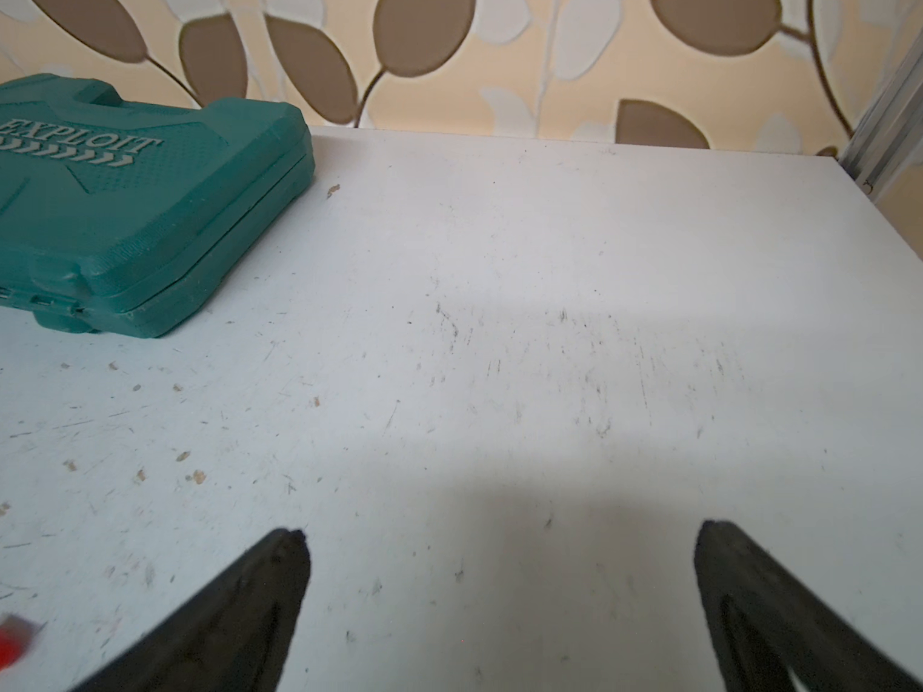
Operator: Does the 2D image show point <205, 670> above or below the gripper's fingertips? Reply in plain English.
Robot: Point <205, 670> appears below the gripper's fingertips in the 2D image.
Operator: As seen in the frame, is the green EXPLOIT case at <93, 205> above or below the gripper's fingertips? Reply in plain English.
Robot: The green EXPLOIT case at <93, 205> appears above the gripper's fingertips in the frame.
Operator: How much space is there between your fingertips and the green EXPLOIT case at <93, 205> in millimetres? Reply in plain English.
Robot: Around 280 mm to the green EXPLOIT case at <93, 205>.
